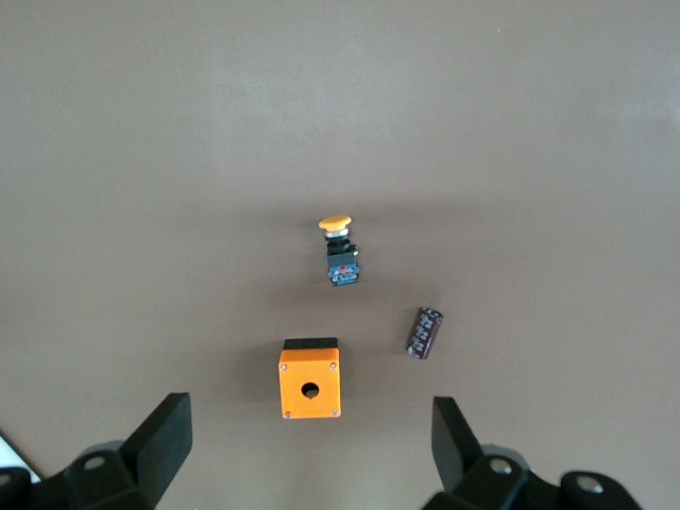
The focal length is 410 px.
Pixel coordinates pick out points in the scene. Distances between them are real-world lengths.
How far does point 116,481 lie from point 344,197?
1.367 feet

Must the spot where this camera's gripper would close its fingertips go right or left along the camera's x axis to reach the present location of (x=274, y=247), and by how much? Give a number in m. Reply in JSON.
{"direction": "left", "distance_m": 0.073}

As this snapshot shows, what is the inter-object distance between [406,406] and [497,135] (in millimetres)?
375

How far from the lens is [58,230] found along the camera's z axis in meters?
0.49

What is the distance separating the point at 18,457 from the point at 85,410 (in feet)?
0.41

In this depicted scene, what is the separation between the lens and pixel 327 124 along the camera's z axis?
18.57 inches

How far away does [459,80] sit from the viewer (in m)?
0.46

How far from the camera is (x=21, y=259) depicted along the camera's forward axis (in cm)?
50.3

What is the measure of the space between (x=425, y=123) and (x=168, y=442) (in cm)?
43.2

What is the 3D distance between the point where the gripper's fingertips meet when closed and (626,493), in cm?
10.4

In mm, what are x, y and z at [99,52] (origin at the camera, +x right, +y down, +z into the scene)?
(-266, -223, 445)

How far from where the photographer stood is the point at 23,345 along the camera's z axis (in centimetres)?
53.4

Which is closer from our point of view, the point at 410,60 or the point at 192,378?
the point at 410,60

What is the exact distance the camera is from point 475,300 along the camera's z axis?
1.748ft

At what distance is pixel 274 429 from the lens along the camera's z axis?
1.892ft

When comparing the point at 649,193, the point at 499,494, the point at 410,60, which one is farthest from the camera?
the point at 649,193

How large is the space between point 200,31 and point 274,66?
8.7cm

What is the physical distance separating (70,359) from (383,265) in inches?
16.98

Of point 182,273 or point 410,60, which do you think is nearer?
point 410,60

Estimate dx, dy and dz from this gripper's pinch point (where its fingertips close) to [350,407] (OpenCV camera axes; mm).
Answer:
(21, 150, 406)

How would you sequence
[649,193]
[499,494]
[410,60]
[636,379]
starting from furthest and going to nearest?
[636,379] → [649,193] → [410,60] → [499,494]

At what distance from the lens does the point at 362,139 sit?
0.48 meters

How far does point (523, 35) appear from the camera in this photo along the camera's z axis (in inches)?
17.80

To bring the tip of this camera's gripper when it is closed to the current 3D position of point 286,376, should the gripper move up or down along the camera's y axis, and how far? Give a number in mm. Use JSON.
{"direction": "down", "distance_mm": 82}

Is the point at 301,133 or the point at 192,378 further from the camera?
the point at 192,378

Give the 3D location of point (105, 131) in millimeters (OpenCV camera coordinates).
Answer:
(-271, -144, 467)

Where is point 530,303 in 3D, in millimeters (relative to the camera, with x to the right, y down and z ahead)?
(246, 61, 536)
